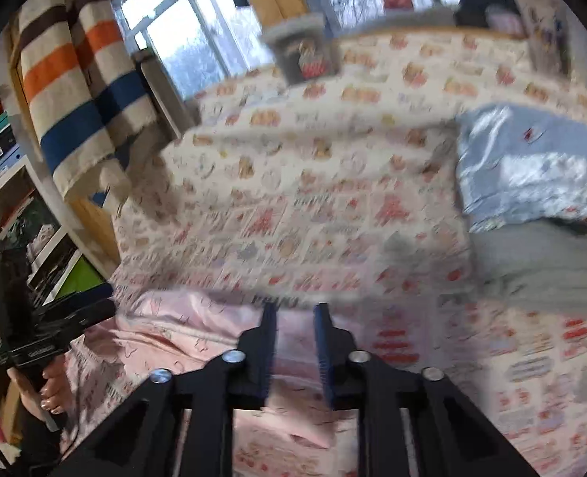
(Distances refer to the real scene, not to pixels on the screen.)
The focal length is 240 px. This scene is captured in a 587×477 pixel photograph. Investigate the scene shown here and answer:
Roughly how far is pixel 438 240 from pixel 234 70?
184.2cm

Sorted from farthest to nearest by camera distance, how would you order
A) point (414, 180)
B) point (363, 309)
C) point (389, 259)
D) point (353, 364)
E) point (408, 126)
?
point (414, 180), point (408, 126), point (389, 259), point (363, 309), point (353, 364)

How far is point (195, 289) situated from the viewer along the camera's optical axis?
0.29 meters

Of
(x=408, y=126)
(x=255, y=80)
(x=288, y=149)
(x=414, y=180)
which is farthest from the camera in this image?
(x=255, y=80)

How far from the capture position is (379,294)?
0.20 meters

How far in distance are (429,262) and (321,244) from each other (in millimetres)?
120

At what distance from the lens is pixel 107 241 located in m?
1.09

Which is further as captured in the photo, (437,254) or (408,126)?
(408,126)

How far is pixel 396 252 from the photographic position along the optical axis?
225 mm

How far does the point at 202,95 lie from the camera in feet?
1.41

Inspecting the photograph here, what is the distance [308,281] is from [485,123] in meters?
0.25

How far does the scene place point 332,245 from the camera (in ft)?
0.87

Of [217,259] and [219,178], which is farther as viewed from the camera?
[219,178]

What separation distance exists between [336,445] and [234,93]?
0.54 metres

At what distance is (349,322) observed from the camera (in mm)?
188

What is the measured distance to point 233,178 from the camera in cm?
40.1

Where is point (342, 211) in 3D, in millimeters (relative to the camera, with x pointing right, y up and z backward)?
(62, 34, -303)

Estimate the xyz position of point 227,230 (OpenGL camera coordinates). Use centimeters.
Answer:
(-10.2, 1.2, -36.5)

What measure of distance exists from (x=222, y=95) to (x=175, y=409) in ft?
1.71

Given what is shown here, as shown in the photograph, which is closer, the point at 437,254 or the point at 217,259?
the point at 437,254

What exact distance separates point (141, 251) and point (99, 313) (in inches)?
12.98

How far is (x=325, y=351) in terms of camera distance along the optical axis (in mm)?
82

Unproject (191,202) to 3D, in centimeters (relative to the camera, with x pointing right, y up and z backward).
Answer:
(-20.8, 7.4, -46.4)
